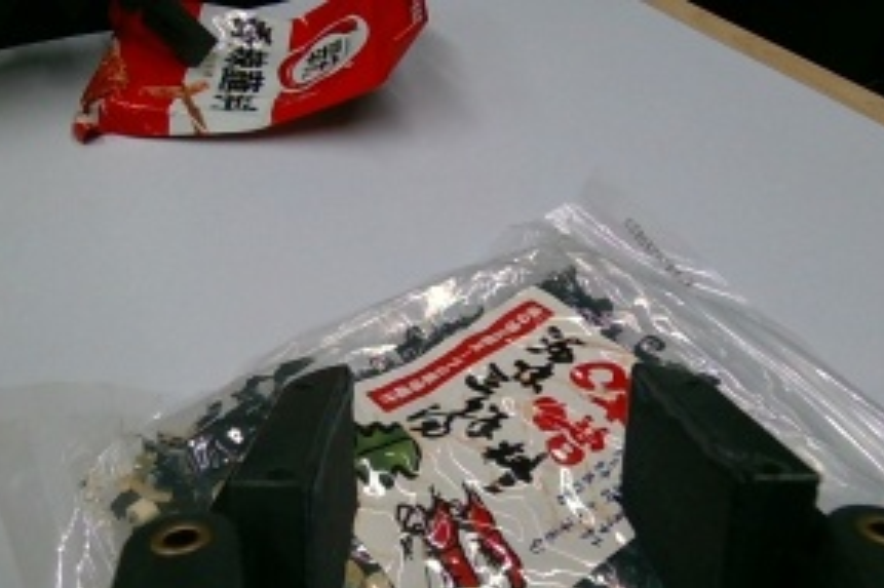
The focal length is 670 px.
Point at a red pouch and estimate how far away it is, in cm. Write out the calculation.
Pixel: (257, 60)
Edges: (97, 70), (392, 70)
Size in pixels = 392 - 97 = 295 px
True size ≈ 17.4 cm
Depth = focal length * true size / size in pixels = 670 * 17.4 / 295 = 39.5 cm
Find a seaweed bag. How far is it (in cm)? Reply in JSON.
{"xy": [475, 447], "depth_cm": 20.9}
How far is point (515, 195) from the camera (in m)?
0.34
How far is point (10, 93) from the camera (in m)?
0.41
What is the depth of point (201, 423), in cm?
22.2
